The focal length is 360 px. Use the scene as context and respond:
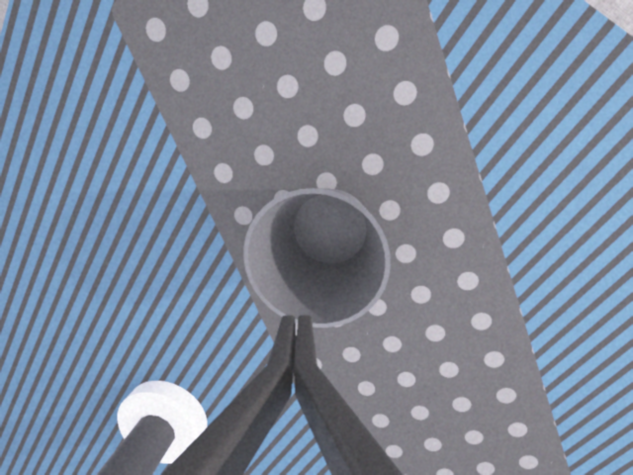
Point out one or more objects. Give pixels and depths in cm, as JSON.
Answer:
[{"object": "cup", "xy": [316, 256], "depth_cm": 30.0}]

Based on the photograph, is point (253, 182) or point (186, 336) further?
point (186, 336)

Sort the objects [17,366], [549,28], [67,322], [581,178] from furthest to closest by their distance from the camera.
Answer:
[17,366]
[67,322]
[581,178]
[549,28]

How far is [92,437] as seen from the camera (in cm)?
41.9

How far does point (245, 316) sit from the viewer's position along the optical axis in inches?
13.17

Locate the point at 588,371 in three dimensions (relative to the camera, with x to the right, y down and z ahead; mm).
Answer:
(222, 109, 296)

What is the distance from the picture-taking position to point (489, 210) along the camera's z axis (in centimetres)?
27.1

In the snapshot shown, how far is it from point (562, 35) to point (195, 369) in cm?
40.2

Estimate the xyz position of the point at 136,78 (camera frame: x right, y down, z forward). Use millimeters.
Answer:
(-140, -124, 284)

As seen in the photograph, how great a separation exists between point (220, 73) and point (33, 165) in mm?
195

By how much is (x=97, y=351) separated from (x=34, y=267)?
104mm

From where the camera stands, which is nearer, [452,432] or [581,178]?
[581,178]

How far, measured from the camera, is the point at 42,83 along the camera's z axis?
0.979 feet

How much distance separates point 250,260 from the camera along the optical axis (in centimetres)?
23.4

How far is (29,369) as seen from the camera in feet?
1.321

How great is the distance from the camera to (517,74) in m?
0.242

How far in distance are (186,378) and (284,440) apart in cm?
11.8

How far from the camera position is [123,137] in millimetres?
301
